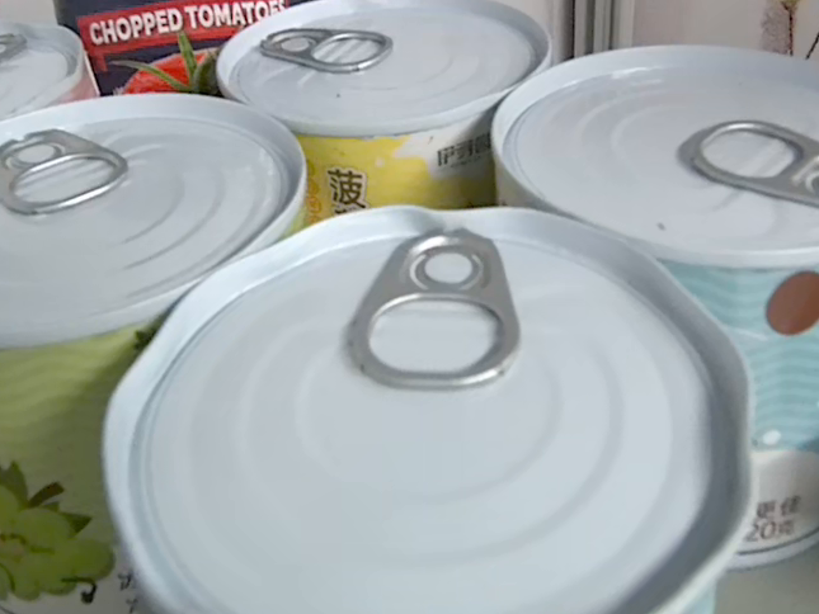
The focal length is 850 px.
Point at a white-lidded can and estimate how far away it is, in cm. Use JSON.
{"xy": [428, 426], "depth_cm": 9.6}
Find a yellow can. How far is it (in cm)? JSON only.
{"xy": [386, 72], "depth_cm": 18.6}
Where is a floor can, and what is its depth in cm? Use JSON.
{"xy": [14, 263], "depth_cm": 13.1}
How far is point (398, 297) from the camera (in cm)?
11.5
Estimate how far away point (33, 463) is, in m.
0.126
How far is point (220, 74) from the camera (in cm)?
18.4
